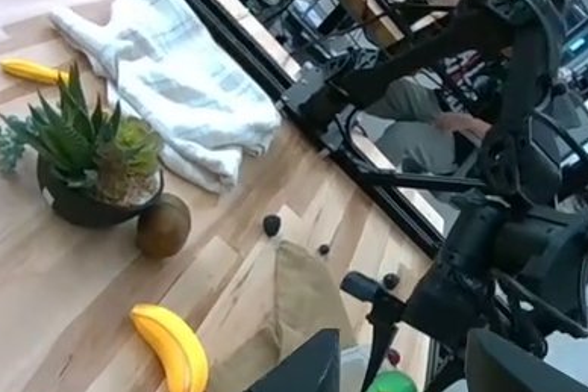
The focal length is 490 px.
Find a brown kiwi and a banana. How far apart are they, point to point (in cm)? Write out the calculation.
Brown kiwi: pixel (167, 218), depth ≈ 46.3 cm
Banana: pixel (162, 327), depth ≈ 42.3 cm
Offset across the image ≈ 9.9 cm
Depth offset = 46.3 - 42.3 = 4.0 cm
Total distance = √(offset across the image² + depth offset²) = √(9.9² + 4.0²) = 10.7 cm
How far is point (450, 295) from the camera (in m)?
0.436
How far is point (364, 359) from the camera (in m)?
0.544
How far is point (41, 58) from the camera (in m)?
0.511
